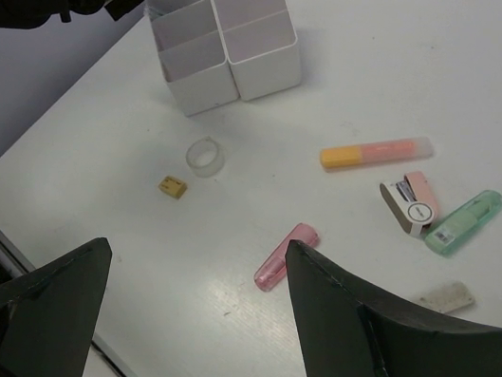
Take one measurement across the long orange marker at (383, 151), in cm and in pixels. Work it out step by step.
Real span ≈ 12.0 cm
Opposite edges: (320, 160), (431, 146)
Span in pixels = √((431 − 320)² + (160 − 146)²) = 112 px
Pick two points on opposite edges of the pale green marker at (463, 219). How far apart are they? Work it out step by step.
Real span ≈ 2.4 cm
Opposite edges: (456, 211), (474, 231)
Span in pixels = √((474 − 456)² + (231 − 211)²) = 27 px
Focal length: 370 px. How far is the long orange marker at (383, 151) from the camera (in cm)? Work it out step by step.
Distance = focal length × real span ÷ span in pixels = 370 × 12.0 ÷ 112 = 39.6 cm
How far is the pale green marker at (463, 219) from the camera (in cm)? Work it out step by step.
Distance = focal length × real span ÷ span in pixels = 370 × 2.4 ÷ 27 = 32.9 cm
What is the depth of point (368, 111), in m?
0.472
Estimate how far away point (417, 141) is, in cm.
41.4
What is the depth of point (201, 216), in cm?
47.1
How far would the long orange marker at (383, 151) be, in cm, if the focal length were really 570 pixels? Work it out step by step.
Distance = focal length × real span ÷ span in pixels = 570 × 12.0 ÷ 112 = 61.1 cm
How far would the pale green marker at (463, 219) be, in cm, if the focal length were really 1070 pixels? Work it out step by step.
Distance = focal length × real span ÷ span in pixels = 1070 × 2.4 ÷ 27 = 95.1 cm
